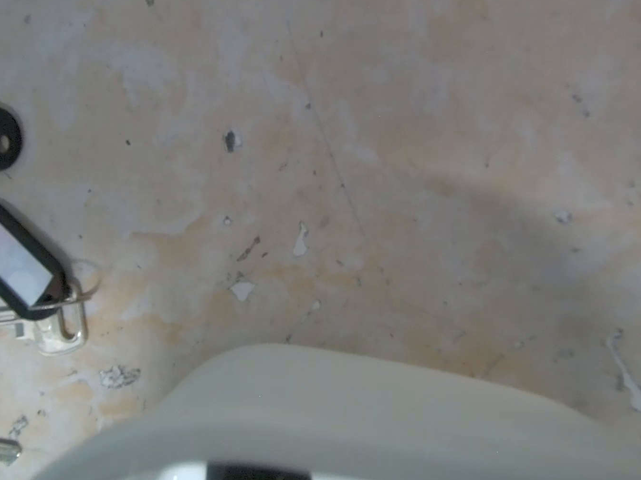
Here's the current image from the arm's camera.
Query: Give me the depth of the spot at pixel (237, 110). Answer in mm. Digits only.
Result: 101
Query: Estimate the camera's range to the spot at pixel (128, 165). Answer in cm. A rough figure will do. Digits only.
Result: 10
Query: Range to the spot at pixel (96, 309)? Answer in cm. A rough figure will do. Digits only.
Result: 10
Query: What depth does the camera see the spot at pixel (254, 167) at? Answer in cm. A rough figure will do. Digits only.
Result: 10
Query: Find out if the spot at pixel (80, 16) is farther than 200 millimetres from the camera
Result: Nope.
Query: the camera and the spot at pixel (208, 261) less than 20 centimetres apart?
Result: Yep.
